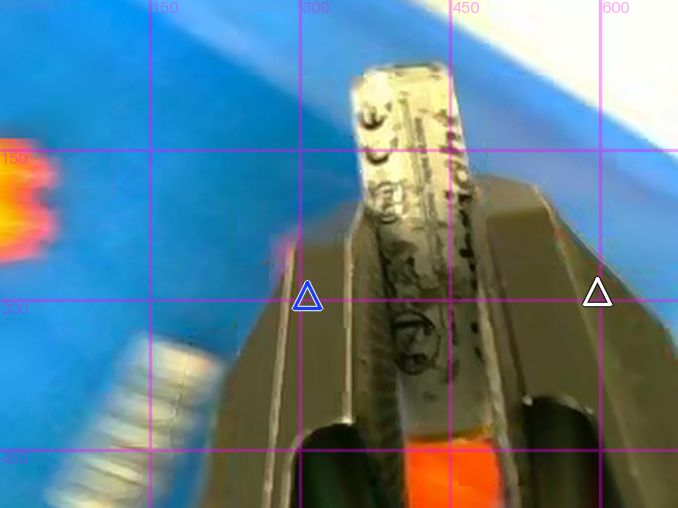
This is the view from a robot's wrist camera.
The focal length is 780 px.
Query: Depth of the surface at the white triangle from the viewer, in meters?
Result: 0.072
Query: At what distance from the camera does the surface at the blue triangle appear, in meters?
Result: 0.077
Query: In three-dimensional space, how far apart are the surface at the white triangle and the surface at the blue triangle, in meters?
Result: 0.027
